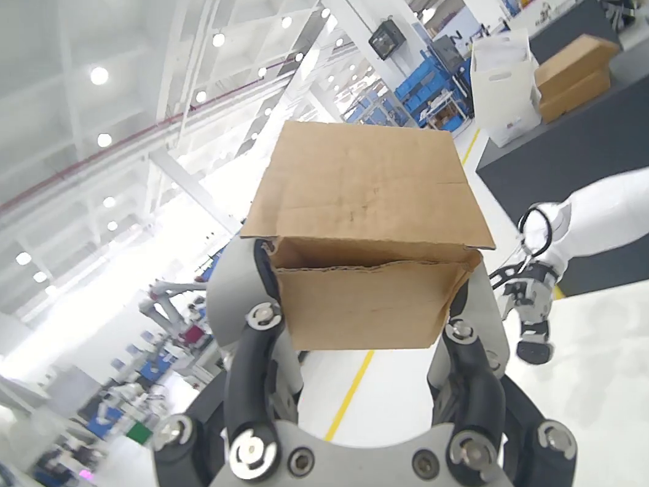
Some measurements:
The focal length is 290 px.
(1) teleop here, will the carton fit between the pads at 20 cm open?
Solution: yes
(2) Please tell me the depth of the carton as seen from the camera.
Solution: about 9.5 cm
